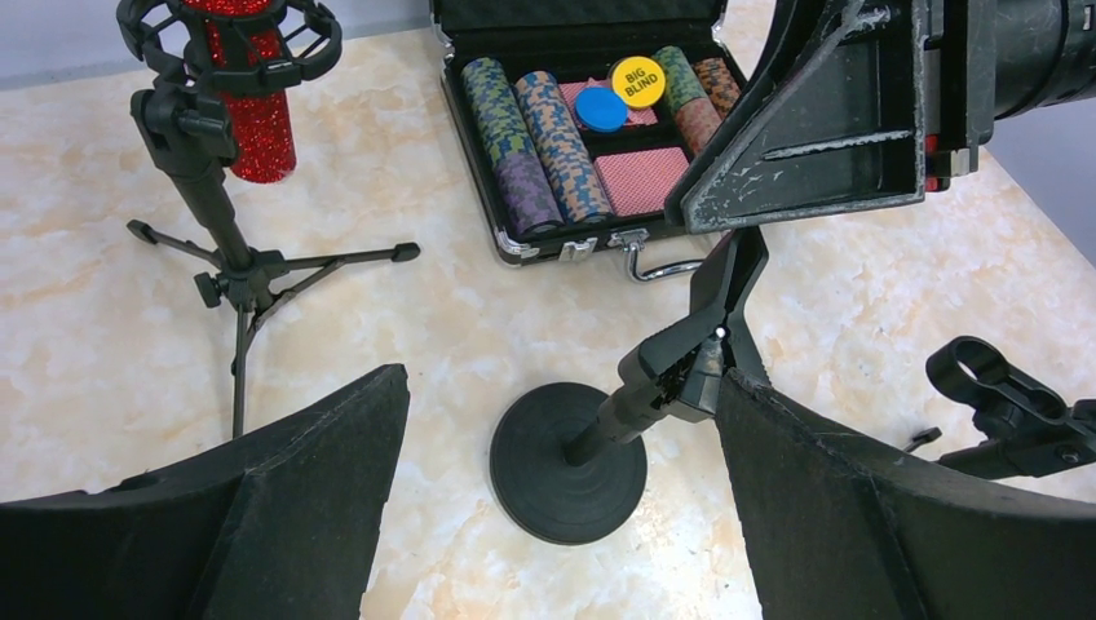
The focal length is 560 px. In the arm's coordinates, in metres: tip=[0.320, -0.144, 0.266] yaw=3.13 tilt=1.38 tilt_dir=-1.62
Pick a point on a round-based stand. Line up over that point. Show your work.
Round-based stand: at (569, 503)
Where the gripper would land: (483, 520)
Offset right in the picture ≈ 0.055 m
Offset up in the picture ≈ 0.011 m
Picture right, in the arm's axes = (cos(yaw), sin(yaw)) = (cos(3.13), sin(3.13)) = (-1.000, 0.012)
Picture up, in the arm's axes = (-sin(yaw), cos(yaw)) = (-0.012, -1.000)
Move = offset right × picture right + offset up × picture up = 0.055 × (-1.000, 0.012) + 0.011 × (-0.012, -1.000) = (-0.055, -0.010) m
New position = tip + move = (0.320, -0.144) + (-0.055, -0.010) = (0.265, -0.154) m
Length of the move = √((-0.055)² + (-0.010)²) = 0.056 m
Lined up already (within 0.02 m)? 0.056 ≥ 0.02, so no
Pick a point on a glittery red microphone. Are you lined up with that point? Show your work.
Glittery red microphone: at (264, 164)
Where the gripper would land: (483, 520)
Offset right in the picture ≈ -0.151 m
Offset up in the picture ≈ 0.181 m
Picture right, in the arm's axes = (cos(yaw), sin(yaw)) = (cos(3.13), sin(3.13)) = (-1.000, 0.012)
Picture up, in the arm's axes = (-sin(yaw), cos(yaw)) = (-0.012, -1.000)
Move = offset right × picture right + offset up × picture up = -0.151 × (-1.000, 0.012) + 0.181 × (-0.012, -1.000) = (0.149, -0.183) m
New position = tip + move = (0.320, -0.144) + (0.149, -0.183) = (0.469, -0.327) m
Length of the move = √(0.149² + (-0.183)²) = 0.236 m
Lined up (within 0.02 m)? 0.236 ≥ 0.02, so no
